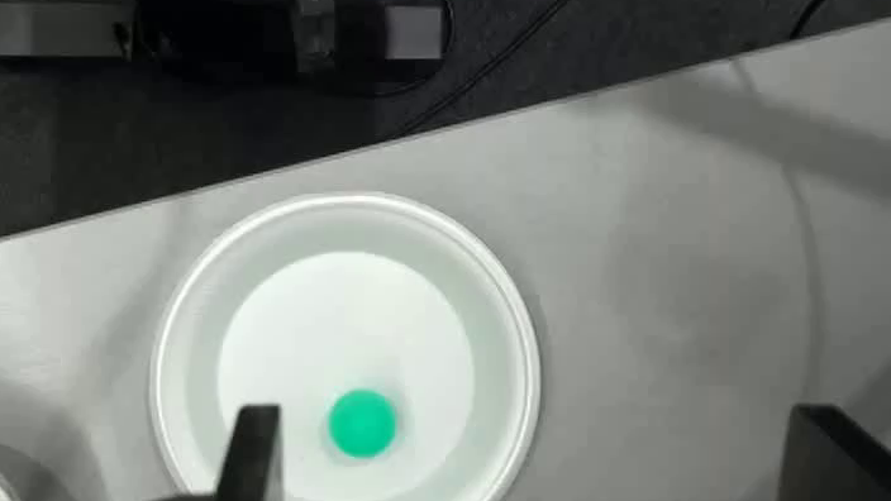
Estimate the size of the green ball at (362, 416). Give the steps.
Physical size ≈ 3.9 cm
Opposite edges: (362, 390), (362, 458)
Size in pixels = 458 - 390 = 68 px
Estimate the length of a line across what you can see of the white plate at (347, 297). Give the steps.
Physical size ≈ 22.1 cm
Opposite edges: (188, 275), (514, 474)
Size in pixels = √((514 - 188)² + (474 - 275)²) = 382 px
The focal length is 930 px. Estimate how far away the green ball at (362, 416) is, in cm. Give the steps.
Distance = focal length × physical size / size in pixels = 930 × 3.9 / 68 = 53.3 cm
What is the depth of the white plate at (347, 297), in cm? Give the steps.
Distance = focal length × physical size / size in pixels = 930 × 22.1 / 382 = 53.8 cm
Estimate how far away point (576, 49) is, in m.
1.319
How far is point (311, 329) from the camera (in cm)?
55.1
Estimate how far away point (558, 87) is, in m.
1.320
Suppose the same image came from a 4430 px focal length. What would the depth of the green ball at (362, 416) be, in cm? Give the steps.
Distance = focal length × physical size / size in pixels = 4430 × 3.9 / 68 = 254.1 cm
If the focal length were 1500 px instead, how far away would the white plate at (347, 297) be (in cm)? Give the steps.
Distance = focal length × physical size / size in pixels = 1500 × 22.1 / 382 = 86.8 cm
